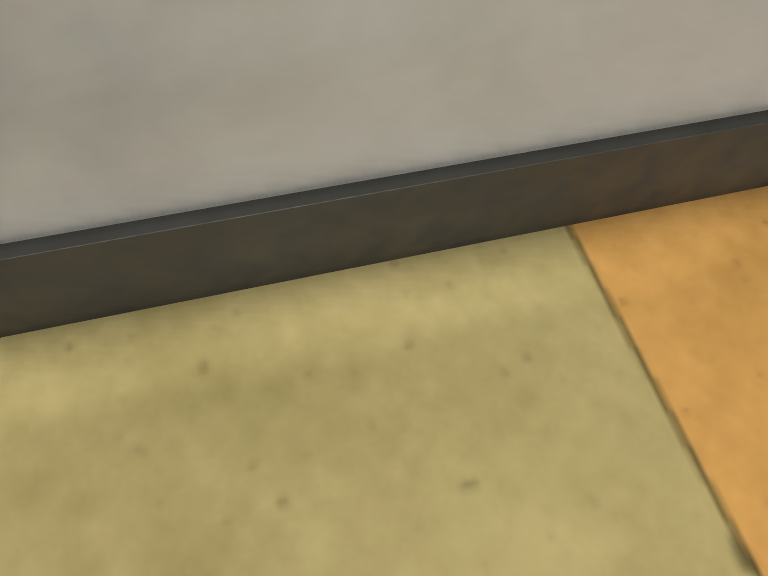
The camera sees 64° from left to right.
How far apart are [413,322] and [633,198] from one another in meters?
0.210

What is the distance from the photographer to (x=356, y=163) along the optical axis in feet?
1.304

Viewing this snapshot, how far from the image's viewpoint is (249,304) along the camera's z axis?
46.5 cm

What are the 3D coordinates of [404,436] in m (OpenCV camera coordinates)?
(0.014, 0.101, 0.420)

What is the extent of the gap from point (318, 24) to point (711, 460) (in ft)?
1.226

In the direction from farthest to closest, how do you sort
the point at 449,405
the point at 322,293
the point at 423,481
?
the point at 322,293
the point at 449,405
the point at 423,481

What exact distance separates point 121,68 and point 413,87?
154mm

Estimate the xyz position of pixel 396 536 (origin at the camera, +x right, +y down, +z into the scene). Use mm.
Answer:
(8, 156, 389)

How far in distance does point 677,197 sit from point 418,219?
23.4cm

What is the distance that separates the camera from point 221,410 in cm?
42.4

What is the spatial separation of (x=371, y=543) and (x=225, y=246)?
214 mm

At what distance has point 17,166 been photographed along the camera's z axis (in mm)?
330

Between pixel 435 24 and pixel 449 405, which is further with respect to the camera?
pixel 449 405

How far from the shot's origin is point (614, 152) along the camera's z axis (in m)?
0.440

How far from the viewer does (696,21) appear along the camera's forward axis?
366mm

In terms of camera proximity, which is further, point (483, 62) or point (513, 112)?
point (513, 112)

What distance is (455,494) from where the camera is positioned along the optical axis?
403 millimetres

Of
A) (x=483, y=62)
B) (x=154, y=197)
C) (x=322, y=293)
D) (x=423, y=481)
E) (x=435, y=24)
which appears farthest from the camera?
(x=322, y=293)

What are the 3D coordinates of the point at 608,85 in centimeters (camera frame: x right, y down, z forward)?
(14.3, -12.9, 39.5)

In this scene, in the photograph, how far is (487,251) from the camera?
49.8cm

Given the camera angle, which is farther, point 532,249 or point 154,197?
point 532,249

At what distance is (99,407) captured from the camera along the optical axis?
0.421m

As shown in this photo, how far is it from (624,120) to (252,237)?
269 mm
